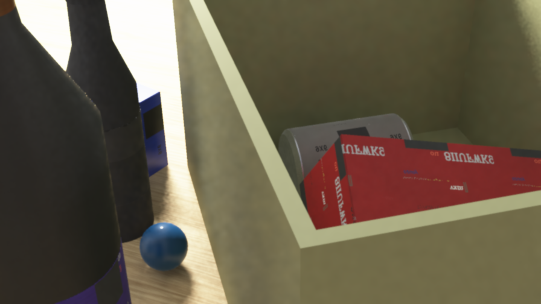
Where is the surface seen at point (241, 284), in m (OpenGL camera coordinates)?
(-0.019, -0.088, -0.494)

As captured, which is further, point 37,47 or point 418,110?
point 418,110

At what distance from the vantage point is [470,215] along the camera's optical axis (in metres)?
0.322

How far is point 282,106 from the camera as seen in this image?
2.396 ft

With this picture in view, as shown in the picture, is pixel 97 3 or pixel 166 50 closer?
pixel 97 3

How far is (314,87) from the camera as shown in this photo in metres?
0.728

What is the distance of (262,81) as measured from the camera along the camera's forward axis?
27.94 inches

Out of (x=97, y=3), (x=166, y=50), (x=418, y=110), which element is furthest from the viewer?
(x=166, y=50)

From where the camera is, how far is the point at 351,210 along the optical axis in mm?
429

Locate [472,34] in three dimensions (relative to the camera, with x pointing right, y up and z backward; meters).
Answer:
(0.199, 0.116, -0.737)

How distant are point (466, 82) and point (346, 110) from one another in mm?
128

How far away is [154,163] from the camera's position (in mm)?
734

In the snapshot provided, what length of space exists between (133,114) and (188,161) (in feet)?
0.453

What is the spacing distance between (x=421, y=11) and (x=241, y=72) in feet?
0.596

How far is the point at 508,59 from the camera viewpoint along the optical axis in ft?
2.228

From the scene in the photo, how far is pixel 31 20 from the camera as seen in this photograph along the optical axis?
1071 mm

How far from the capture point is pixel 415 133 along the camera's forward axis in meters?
0.790

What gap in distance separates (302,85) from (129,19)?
435 millimetres

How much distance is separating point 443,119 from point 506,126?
0.098 m

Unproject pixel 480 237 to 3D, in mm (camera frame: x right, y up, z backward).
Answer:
(92, -38, -329)

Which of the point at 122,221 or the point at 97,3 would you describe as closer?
the point at 97,3

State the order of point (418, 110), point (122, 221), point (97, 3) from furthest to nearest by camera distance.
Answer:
1. point (418, 110)
2. point (122, 221)
3. point (97, 3)

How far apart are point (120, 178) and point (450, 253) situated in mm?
353
